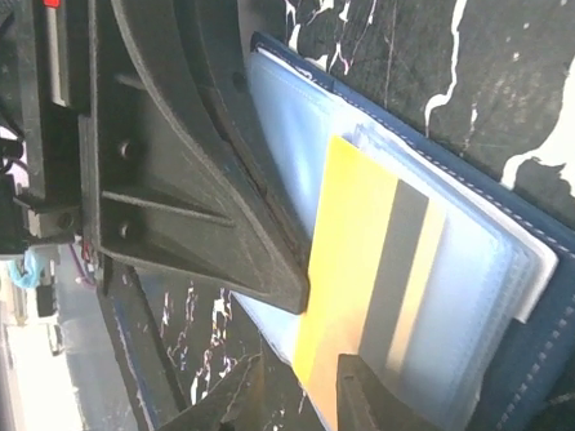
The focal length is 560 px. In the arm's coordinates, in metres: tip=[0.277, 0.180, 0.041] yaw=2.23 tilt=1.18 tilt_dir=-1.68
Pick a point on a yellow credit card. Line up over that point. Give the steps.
Yellow credit card: at (344, 263)
Where the gripper would land: (390, 348)
Error right in the image ≈ -0.006 m
Error up in the image ≈ 0.025 m
Image right, in the arm's axes = (cos(yaw), sin(yaw)) = (cos(2.23), sin(2.23)) = (-0.612, 0.790)
Image up, in the arm's axes = (-sin(yaw), cos(yaw)) = (-0.790, -0.612)
Move = error right · image right + error up · image up = -0.006 · (-0.612, 0.790) + 0.025 · (-0.790, -0.612) = (-0.016, -0.020) m
Target = tip + move = (0.277, 0.180) + (-0.016, -0.020) = (0.261, 0.160) m
Length of the move = √((-0.016)² + (-0.020)²) = 0.026 m
Lined up already (within 0.02 m)? 0.026 ≥ 0.02, so no
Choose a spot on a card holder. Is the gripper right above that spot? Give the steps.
Card holder: at (551, 314)
Where the gripper would land: (390, 348)
Error right in the image ≈ 0.058 m
Error up in the image ≈ 0.022 m
Image right, in the arm's axes = (cos(yaw), sin(yaw)) = (cos(2.23), sin(2.23)) = (-0.612, 0.790)
Image up, in the arm's axes = (-sin(yaw), cos(yaw)) = (-0.790, -0.612)
Move = error right · image right + error up · image up = 0.058 · (-0.612, 0.790) + 0.022 · (-0.790, -0.612) = (-0.053, 0.032) m
Target = tip + move = (0.277, 0.180) + (-0.053, 0.032) = (0.224, 0.212) m
Length of the move = √((-0.053)² + 0.032²) = 0.062 m
Lined up (within 0.02 m)? 0.062 ≥ 0.02, so no
